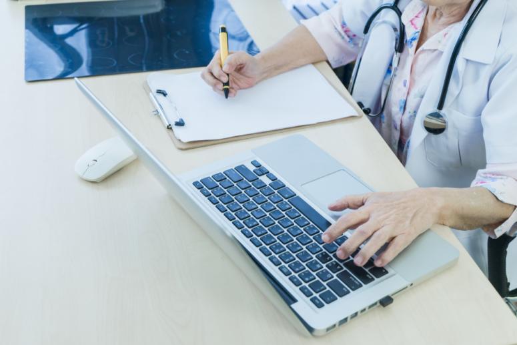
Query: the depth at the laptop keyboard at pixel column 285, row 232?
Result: 1.224 m
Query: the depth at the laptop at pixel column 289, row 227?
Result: 1.233 m
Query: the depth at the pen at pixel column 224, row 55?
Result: 1.545 m
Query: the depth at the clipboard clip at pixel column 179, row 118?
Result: 1.444 m
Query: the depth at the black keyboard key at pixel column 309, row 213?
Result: 1.260 m
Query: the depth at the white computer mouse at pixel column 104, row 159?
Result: 1.329 m
